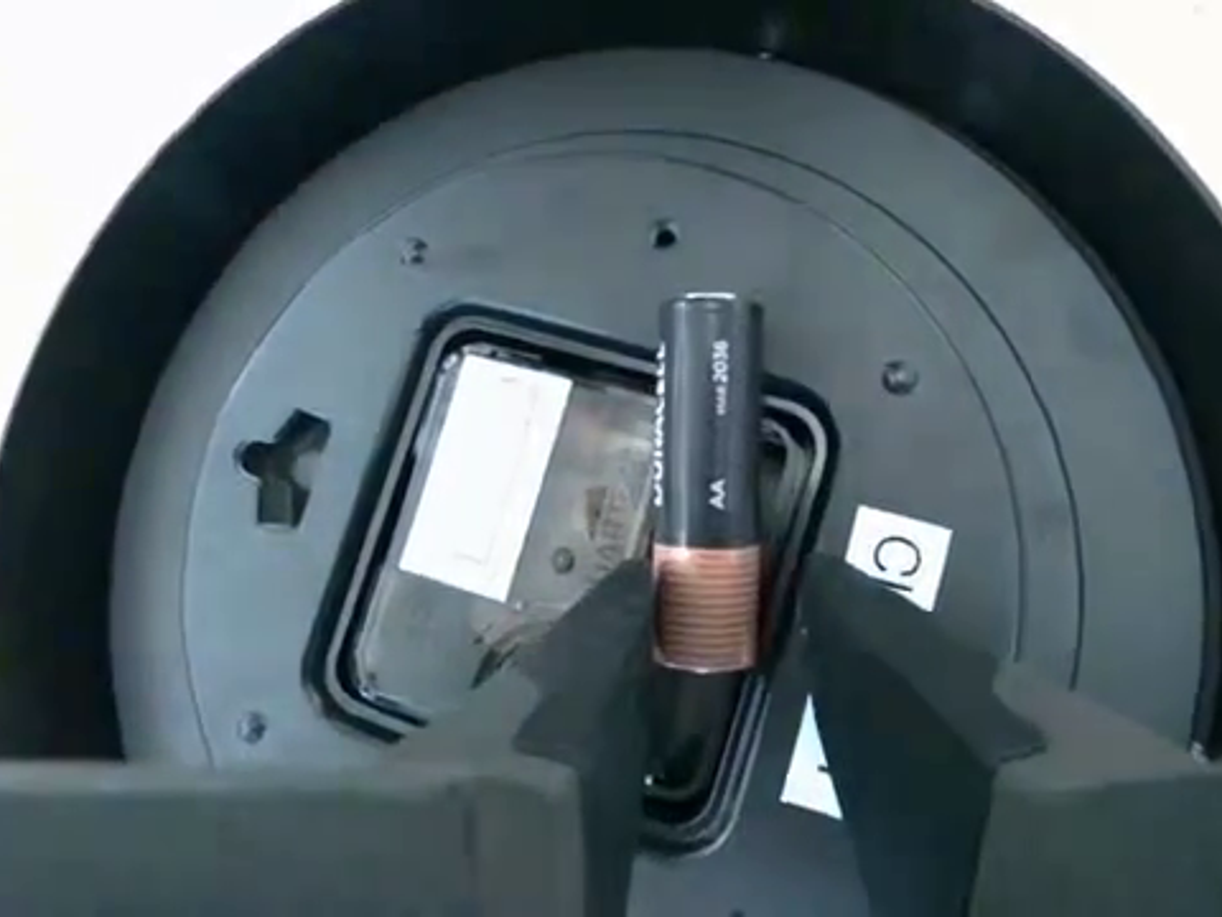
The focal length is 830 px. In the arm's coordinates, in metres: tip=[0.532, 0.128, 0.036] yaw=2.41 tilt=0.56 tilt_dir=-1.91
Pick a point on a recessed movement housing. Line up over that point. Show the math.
Recessed movement housing: pixel (518, 548)
Where the gripper would land: (746, 601)
Gap right in the picture ≈ -0.034 m
Gap up in the picture ≈ 0.007 m
Picture right, in the arm's axes = (cos(yaw), sin(yaw)) = (cos(2.41), sin(2.41)) = (-0.744, 0.668)
Picture up, in the arm's axes = (-sin(yaw), cos(yaw)) = (-0.668, -0.744)
Move = gap right * picture right + gap up * picture up = -0.034 * (-0.744, 0.668) + 0.007 * (-0.668, -0.744) = (0.021, -0.028) m
Target = tip + move = (0.532, 0.128) + (0.021, -0.028) = (0.553, 0.100) m
Length of the move = sqrt(0.021^2 + (-0.028)^2) = 0.035 m
Lined up to begin with (within 0.02 m)? 0.035 >= 0.02, so no
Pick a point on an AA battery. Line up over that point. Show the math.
AA battery: pixel (701, 510)
Where the gripper would land: (746, 601)
Gap right in the picture ≈ -0.003 m
Gap up in the picture ≈ 0.011 m
Picture right, in the arm's axes = (cos(yaw), sin(yaw)) = (cos(2.41), sin(2.41)) = (-0.744, 0.668)
Picture up, in the arm's axes = (-sin(yaw), cos(yaw)) = (-0.668, -0.744)
Move = gap right * picture right + gap up * picture up = -0.003 * (-0.744, 0.668) + 0.011 * (-0.668, -0.744) = (-0.005, -0.010) m
Target = tip + move = (0.532, 0.128) + (-0.005, -0.010) = (0.527, 0.118) m
Length of the move = sqrt((-0.005)^2 + (-0.010)^2) = 0.011 m
Lined up to begin with (within 0.02 m)? 0.011 < 0.02, so yes
